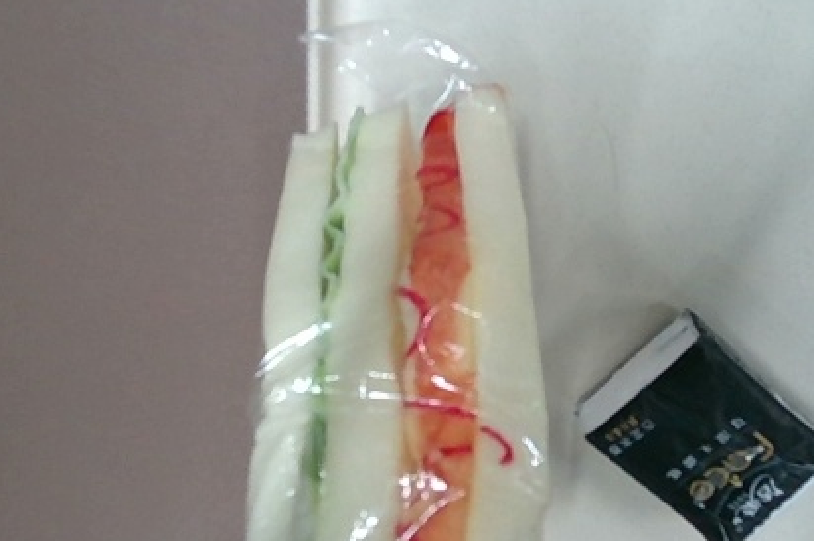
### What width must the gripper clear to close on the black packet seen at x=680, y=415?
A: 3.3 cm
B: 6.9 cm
B

